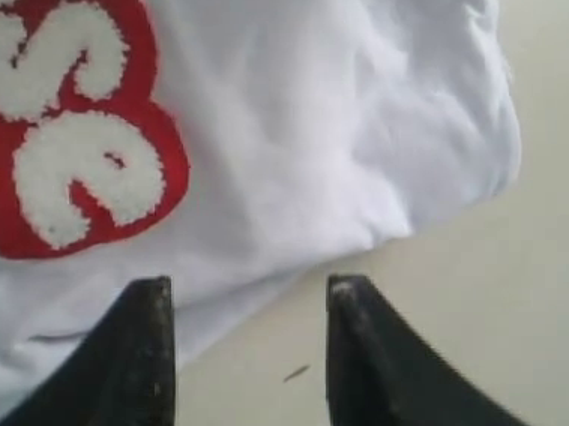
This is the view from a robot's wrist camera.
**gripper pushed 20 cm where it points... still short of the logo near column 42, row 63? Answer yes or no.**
no

